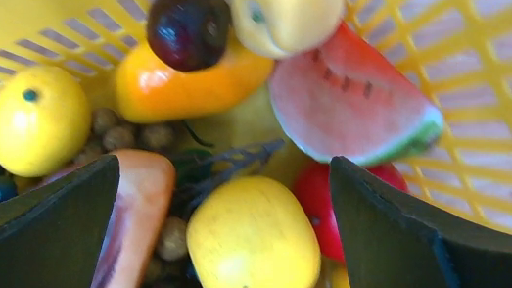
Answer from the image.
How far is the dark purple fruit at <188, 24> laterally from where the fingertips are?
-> 2.0 cm to the left
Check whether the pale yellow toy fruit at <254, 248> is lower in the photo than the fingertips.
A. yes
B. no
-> A
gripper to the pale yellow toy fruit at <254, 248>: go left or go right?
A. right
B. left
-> A
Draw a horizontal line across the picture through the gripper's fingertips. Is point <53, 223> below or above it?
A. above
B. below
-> B
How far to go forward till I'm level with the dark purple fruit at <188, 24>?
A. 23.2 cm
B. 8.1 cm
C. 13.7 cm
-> B
